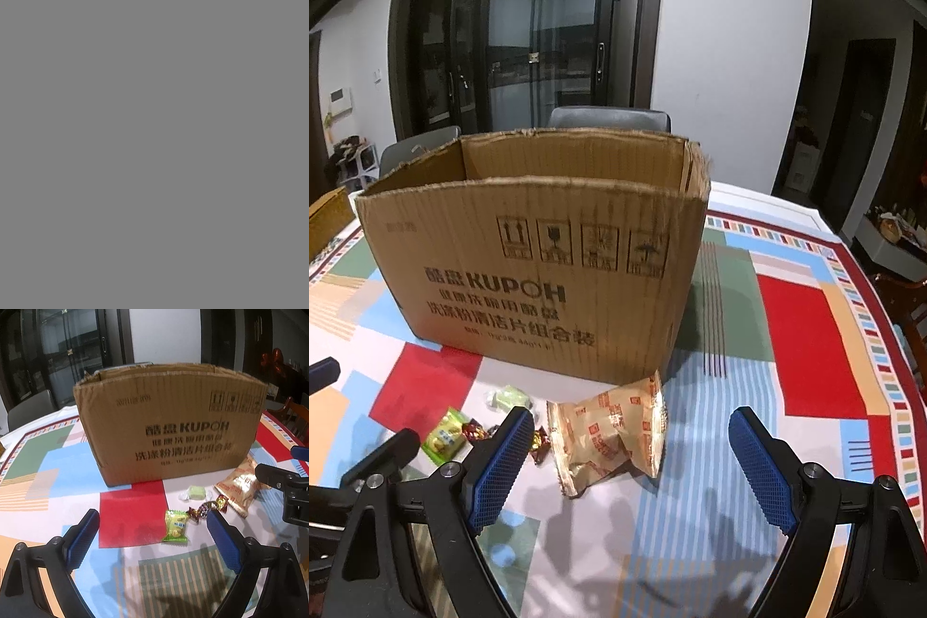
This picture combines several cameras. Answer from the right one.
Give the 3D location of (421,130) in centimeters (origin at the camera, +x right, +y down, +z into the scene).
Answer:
(-132.0, -121.0, 135.9)

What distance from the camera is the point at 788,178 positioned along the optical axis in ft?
8.775

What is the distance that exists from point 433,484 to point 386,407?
0.198m

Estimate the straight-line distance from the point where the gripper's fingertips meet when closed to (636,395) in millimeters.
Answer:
47

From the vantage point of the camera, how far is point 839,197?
2061 mm

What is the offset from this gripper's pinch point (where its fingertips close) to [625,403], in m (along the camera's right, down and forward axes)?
(-0.003, 0.011, 0.041)

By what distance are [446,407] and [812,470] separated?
238mm

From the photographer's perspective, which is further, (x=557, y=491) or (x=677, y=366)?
(x=677, y=366)

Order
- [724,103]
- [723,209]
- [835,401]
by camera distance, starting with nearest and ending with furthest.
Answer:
1. [835,401]
2. [723,209]
3. [724,103]

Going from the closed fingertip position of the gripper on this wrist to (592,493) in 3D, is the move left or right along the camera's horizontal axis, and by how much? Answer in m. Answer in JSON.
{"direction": "left", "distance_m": 0.025}

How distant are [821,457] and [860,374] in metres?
0.118

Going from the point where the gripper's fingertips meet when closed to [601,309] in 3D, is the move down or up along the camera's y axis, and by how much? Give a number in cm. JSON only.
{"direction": "up", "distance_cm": 4.4}

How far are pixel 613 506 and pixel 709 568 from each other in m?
0.077

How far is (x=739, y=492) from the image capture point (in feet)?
0.517

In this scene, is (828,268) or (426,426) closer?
(426,426)

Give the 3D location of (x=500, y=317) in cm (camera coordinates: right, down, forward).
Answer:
(-7.6, 0.4, 18.0)

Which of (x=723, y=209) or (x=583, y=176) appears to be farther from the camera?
(x=723, y=209)

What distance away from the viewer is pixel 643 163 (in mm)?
230

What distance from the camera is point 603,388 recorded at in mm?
213

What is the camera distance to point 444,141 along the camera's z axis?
640 millimetres

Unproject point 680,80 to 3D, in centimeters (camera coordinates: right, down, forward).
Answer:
(23.3, -92.4, 89.8)

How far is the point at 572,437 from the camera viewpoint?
0.542 ft

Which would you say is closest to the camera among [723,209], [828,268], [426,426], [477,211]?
[477,211]

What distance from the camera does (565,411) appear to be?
186mm

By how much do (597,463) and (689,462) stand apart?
0.066 m

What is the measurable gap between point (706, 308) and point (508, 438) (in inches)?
9.18

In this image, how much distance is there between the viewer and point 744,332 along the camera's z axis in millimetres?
260
